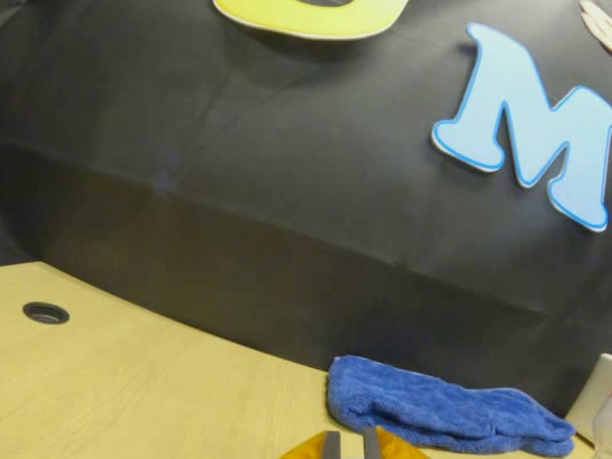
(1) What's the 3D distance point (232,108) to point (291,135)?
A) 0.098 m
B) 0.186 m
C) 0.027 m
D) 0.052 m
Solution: A)
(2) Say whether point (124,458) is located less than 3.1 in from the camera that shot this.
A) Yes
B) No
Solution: B)
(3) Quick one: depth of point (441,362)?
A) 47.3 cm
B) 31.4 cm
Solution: A)
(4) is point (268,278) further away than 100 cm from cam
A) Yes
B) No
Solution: B)
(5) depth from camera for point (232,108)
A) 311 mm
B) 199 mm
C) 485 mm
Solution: C)
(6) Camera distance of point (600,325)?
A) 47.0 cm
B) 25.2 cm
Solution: A)
